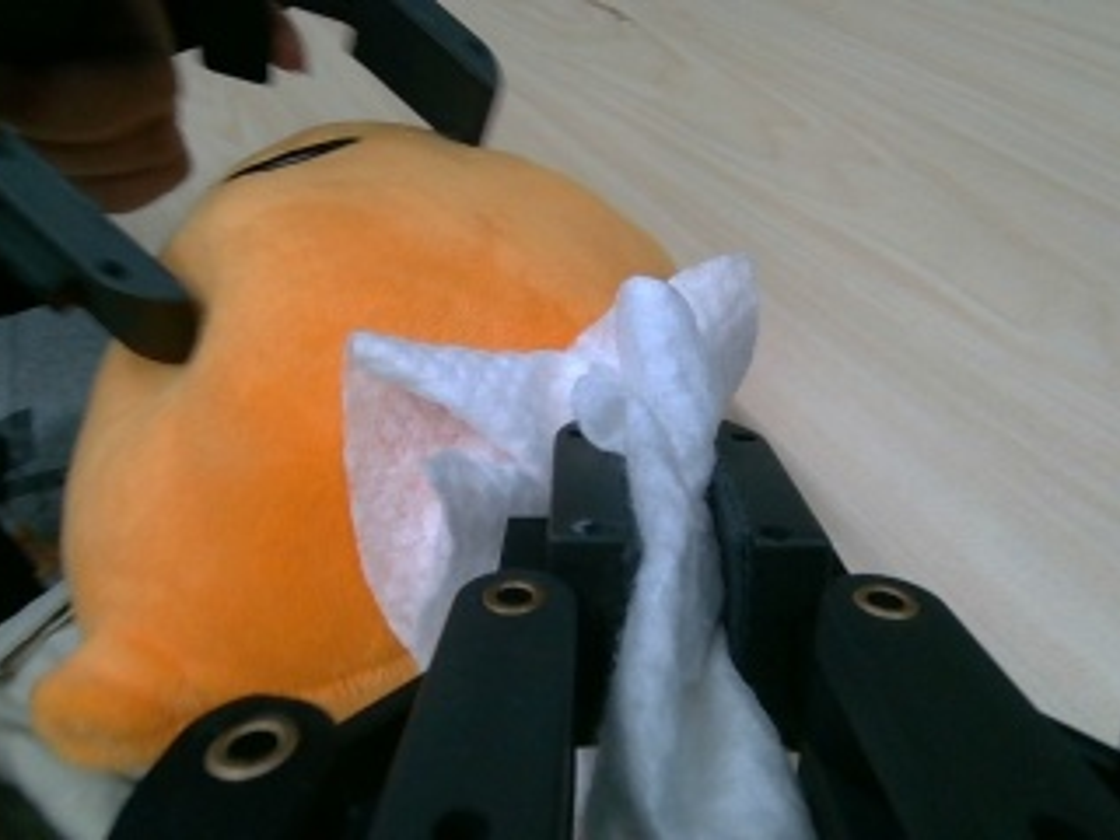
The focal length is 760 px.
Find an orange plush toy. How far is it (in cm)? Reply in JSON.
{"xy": [379, 229], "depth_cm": 13.5}
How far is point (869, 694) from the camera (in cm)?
5.7
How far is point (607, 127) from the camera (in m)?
0.315
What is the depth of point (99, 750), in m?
0.106
